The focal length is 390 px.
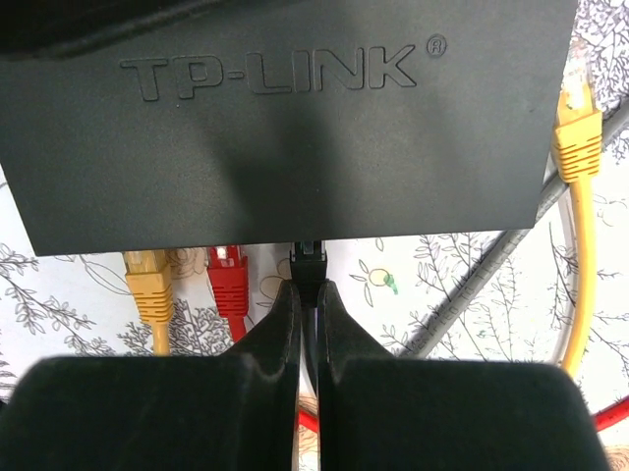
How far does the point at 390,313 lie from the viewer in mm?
163

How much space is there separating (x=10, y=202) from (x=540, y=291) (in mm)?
210

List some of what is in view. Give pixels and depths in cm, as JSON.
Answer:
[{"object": "red plug", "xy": [228, 280], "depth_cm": 13.8}, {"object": "flat black box marked TP-LINK", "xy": [285, 118], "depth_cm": 10.5}, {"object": "yellow plug", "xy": [147, 285], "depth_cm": 13.5}, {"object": "black plug", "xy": [309, 260], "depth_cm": 13.2}]

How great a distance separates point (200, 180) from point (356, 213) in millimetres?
47

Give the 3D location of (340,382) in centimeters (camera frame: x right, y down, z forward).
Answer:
(0.3, 1.4, 3.9)

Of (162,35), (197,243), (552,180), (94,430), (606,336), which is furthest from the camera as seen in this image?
(606,336)

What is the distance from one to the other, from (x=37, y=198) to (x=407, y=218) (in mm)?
108

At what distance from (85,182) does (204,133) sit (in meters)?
0.037

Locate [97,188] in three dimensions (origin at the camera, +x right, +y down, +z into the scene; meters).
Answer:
(-0.062, -0.015, 0.109)

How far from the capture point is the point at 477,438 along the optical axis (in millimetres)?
30

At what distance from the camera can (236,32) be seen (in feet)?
0.315

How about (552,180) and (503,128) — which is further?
(552,180)

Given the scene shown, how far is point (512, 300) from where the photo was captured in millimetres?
162

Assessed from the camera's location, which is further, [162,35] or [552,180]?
[552,180]

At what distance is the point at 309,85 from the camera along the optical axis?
102 mm

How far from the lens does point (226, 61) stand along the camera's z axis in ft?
0.323

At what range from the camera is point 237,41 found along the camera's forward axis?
0.318 ft

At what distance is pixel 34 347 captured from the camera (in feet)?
0.540
